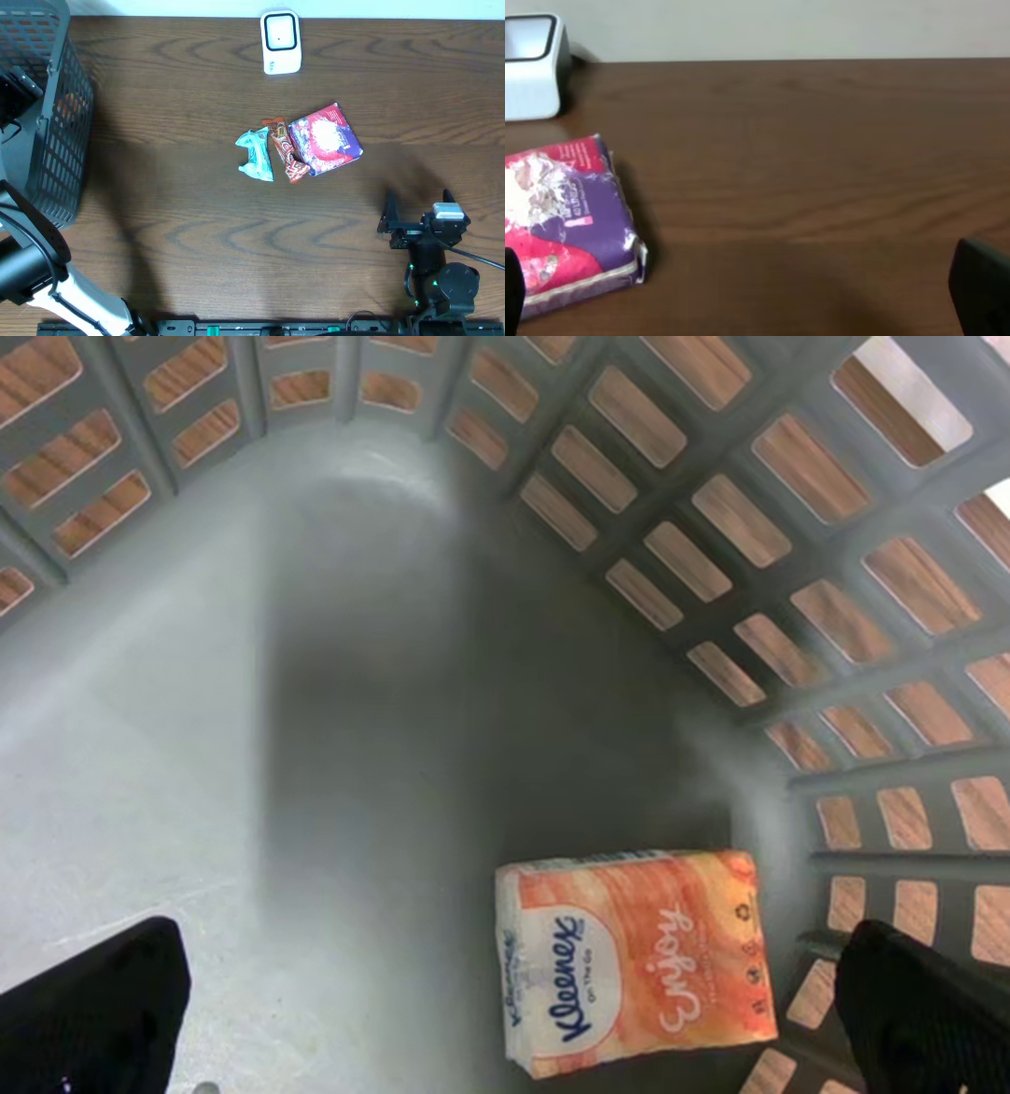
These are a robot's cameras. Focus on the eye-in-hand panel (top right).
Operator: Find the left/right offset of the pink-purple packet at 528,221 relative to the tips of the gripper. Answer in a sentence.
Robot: Laterally, the pink-purple packet at 528,221 lies away from the gripper tips by 12.0 centimeters left.
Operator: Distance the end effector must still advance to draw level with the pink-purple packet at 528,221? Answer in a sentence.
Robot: The forward offset of the pink-purple packet at 528,221 from the gripper's fingertips along the gripper's axis is 13.4 centimeters.
